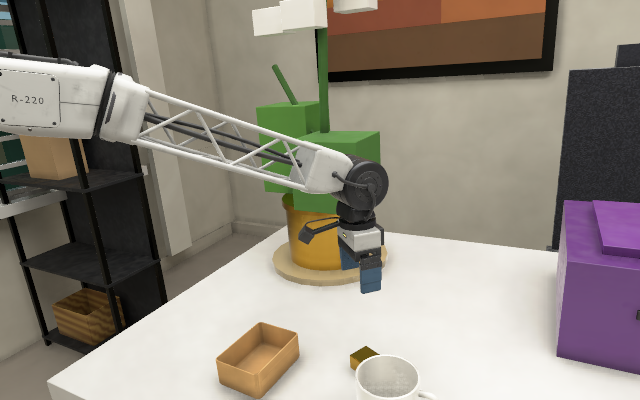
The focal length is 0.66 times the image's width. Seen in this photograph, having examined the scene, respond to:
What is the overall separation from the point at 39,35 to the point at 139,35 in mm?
677

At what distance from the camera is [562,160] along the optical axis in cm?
174.0

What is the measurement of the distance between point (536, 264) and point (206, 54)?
2.925 meters

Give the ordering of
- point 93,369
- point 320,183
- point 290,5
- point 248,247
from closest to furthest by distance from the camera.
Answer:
1. point 320,183
2. point 93,369
3. point 290,5
4. point 248,247

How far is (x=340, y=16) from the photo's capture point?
274.7 centimetres

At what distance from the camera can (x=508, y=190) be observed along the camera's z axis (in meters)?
2.674

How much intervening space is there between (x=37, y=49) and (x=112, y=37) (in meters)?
0.579

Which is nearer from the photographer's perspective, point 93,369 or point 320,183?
point 320,183

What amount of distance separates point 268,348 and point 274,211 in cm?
265.1

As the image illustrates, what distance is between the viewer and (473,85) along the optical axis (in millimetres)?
2589

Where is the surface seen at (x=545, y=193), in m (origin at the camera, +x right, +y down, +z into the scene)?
(1.365, -0.039, 2.580)

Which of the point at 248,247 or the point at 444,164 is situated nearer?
the point at 444,164

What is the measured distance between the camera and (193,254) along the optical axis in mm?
3389

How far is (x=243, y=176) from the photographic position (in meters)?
3.644

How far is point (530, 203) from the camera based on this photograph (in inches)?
103.78

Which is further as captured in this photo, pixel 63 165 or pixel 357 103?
pixel 357 103

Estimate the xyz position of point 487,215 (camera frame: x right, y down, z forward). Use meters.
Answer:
(1.093, 0.101, 2.780)

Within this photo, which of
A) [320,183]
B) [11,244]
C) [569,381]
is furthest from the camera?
[11,244]

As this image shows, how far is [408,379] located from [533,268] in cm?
69.0

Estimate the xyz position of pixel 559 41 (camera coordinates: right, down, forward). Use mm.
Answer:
(1306, -864, 2323)

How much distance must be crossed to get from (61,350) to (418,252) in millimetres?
2032

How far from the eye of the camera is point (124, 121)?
56.4 cm

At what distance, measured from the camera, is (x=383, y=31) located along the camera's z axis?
2.653 meters
